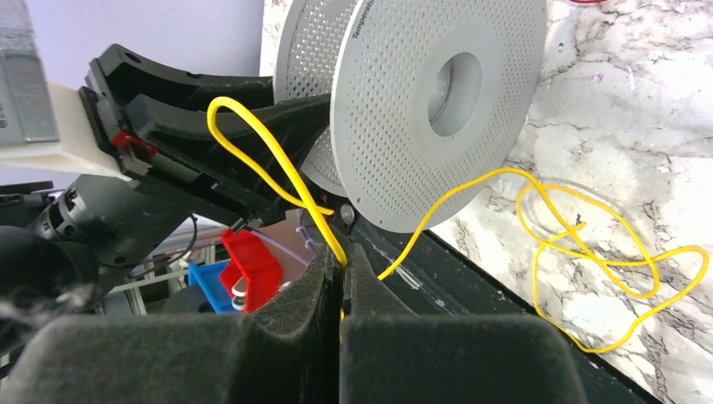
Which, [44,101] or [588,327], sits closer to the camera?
[44,101]

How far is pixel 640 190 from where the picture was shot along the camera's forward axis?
0.827 ft

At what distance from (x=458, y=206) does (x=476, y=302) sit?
0.450 ft

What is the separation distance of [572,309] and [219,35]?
0.67 meters

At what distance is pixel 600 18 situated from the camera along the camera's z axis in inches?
9.97

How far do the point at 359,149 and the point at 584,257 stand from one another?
0.695 feet

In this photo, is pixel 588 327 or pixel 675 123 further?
pixel 588 327

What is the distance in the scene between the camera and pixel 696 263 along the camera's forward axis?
0.23 meters

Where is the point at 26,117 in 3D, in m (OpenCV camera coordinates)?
(-0.115, -0.030, 0.125)

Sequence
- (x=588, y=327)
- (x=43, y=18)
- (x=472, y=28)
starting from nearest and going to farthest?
1. (x=472, y=28)
2. (x=588, y=327)
3. (x=43, y=18)

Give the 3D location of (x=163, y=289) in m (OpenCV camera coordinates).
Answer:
(-1.372, 0.602, 2.548)

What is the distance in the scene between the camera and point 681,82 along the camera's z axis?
226 mm

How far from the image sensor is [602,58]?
0.841 feet

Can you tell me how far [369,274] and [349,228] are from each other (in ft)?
1.38

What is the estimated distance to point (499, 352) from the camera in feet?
0.10

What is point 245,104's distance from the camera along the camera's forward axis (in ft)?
0.73

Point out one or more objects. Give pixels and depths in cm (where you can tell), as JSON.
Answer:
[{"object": "thin yellow cable", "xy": [269, 160]}, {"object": "spool", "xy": [404, 109], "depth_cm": 20.9}]

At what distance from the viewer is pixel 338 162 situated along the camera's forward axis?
0.20m
